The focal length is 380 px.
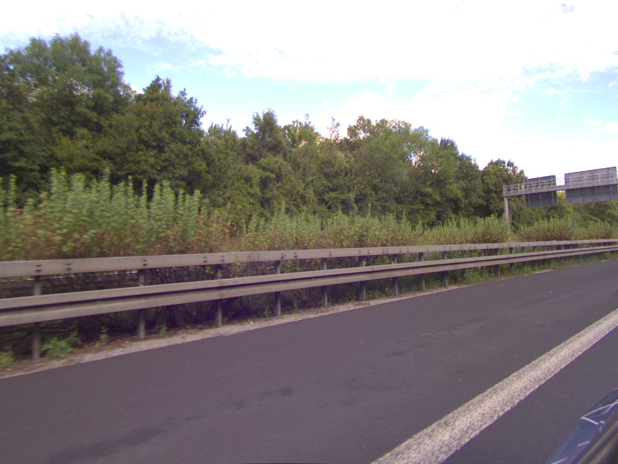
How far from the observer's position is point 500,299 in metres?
8.65

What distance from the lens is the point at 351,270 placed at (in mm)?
8331

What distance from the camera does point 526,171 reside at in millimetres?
67308

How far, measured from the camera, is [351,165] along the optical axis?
150 ft

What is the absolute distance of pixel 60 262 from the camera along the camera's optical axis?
4774 mm

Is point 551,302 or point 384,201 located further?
point 384,201

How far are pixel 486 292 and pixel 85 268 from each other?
28.4ft

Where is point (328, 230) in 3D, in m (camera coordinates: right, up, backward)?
(0.46, 0.03, -9.09)

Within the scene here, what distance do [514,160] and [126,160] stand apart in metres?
63.9

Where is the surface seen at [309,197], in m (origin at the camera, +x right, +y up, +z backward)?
(0.01, 3.12, -35.90)

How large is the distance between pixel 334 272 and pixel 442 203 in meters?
46.1

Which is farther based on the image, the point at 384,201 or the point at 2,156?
the point at 384,201

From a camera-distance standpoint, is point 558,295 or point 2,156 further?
point 2,156

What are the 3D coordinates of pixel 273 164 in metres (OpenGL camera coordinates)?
(-3.09, 5.67, -33.22)

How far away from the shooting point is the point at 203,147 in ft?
94.7

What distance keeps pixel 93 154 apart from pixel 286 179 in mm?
17086

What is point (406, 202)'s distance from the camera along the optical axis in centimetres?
4844

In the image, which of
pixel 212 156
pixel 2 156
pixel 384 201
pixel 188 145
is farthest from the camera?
pixel 384 201

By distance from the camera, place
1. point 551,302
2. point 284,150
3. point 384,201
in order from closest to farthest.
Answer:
1. point 551,302
2. point 284,150
3. point 384,201

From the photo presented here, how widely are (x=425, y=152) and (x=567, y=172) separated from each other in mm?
21012

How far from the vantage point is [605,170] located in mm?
50434

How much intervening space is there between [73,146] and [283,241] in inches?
775

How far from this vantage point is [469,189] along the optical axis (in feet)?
179
